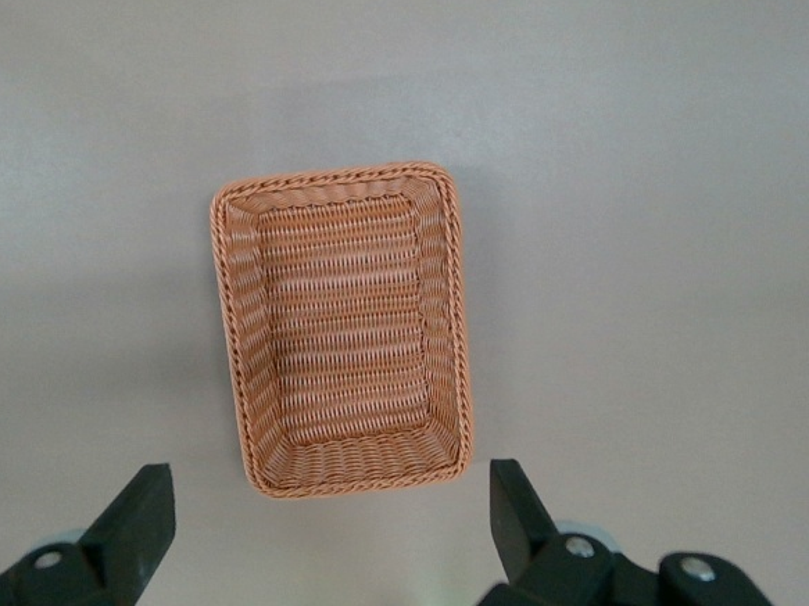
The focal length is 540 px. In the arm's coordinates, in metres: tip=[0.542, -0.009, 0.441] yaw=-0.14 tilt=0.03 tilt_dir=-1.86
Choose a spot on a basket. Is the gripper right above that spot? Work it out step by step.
Basket: at (339, 262)
Going straight down, the gripper lands at: (356, 271)
Offset right in the picture: about -0.019 m
Offset up in the picture: about 0.011 m
Picture right, in the arm's axes = (cos(yaw), sin(yaw)) = (cos(-0.14), sin(-0.14)) = (0.990, -0.140)
Picture up, in the arm's axes = (-sin(yaw), cos(yaw)) = (0.140, 0.990)
Move = offset right * picture right + offset up * picture up = -0.019 * (0.990, -0.140) + 0.011 * (0.140, 0.990) = (-0.017, 0.014) m
Goal = tip + move = (0.542, -0.009) + (-0.017, 0.014) = (0.525, 0.005) m
Distance to move = sqrt((-0.017)^2 + 0.014^2) = 0.022 m
Lined up (within 0.02 m)? 0.022 >= 0.02, so no
